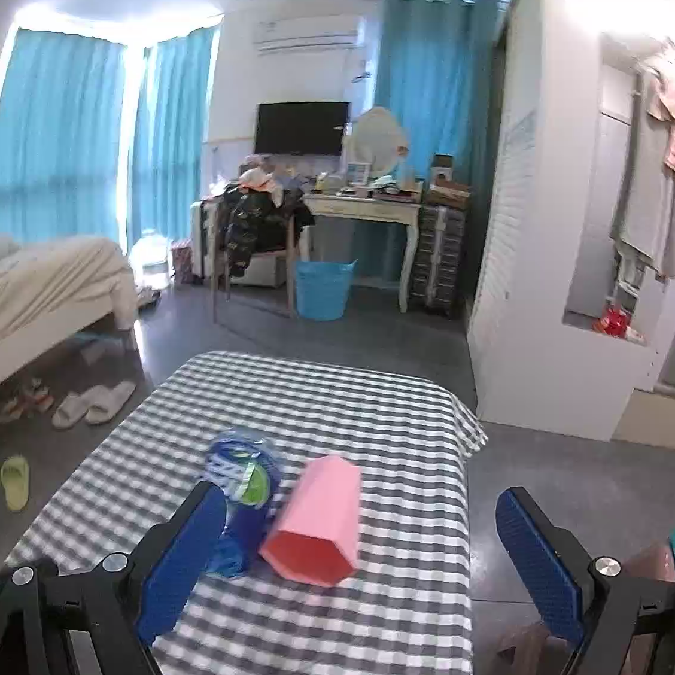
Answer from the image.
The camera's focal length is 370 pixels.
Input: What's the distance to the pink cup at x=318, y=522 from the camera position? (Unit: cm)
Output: 23.2 cm
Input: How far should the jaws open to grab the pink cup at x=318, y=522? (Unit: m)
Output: 0.058 m
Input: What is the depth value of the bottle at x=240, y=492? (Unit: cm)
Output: 24.3 cm
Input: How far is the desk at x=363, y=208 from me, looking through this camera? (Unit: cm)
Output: 210.2 cm
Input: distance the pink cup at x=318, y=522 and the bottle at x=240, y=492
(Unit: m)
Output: 0.060 m
